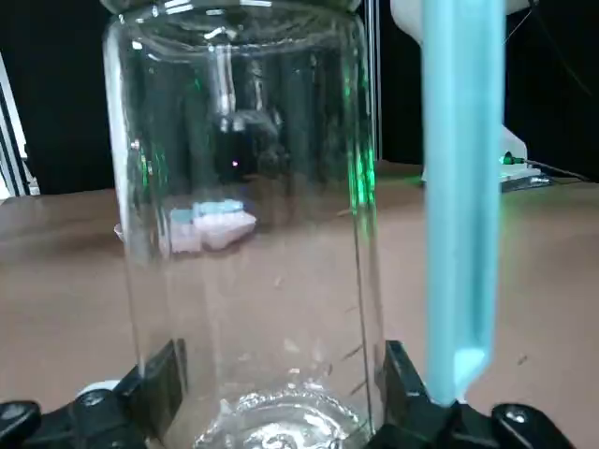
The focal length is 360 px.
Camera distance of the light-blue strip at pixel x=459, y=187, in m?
0.090m, roughly.
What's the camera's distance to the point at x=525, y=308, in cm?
Its depth is about 23.8cm.
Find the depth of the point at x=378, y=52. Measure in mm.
Maybe 1243mm.
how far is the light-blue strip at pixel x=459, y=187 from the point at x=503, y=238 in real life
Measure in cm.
~34.0cm
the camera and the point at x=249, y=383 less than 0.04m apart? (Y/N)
N
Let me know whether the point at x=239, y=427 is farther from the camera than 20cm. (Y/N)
N
